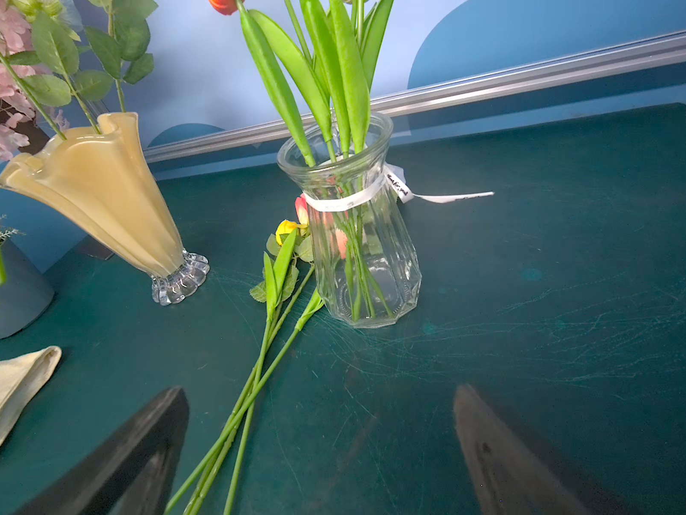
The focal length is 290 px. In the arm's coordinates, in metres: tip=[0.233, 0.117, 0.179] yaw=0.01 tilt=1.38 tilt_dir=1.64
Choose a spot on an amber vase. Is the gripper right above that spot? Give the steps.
Amber vase: at (99, 196)
Where the gripper would land: below the picture
Offset right in the picture ≈ -0.250 m
Offset up in the picture ≈ 0.238 m
Picture right, in the arm's axes = (cos(yaw), sin(yaw)) = (cos(0.01), sin(0.01)) = (1.000, 0.010)
Picture up, in the arm's axes = (-sin(yaw), cos(yaw)) = (-0.010, 1.000)
Move = offset right × picture right + offset up × picture up = -0.250 × (1.000, 0.010) + 0.238 × (-0.010, 1.000) = (-0.252, 0.235) m
New position = tip + move = (0.233, 0.117) + (-0.252, 0.235) = (-0.019, 0.352) m
Length of the move = √((-0.252)² + 0.235²) = 0.345 m
Lined up (within 0.02 m)? 0.345 ≥ 0.02, so no
